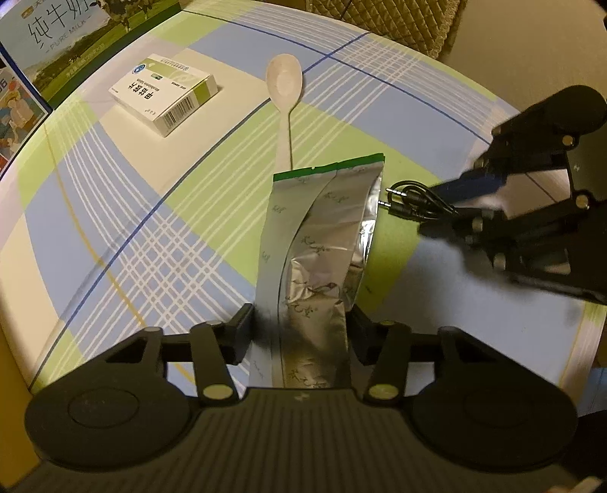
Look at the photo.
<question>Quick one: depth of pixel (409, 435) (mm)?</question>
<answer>44 millimetres.</answer>
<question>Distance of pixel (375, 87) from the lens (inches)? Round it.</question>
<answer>9 inches.</answer>
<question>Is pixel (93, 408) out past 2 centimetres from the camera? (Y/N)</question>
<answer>Y.</answer>
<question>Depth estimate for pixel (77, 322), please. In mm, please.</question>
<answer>171 millimetres.</answer>
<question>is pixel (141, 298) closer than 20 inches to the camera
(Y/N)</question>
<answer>Y.</answer>
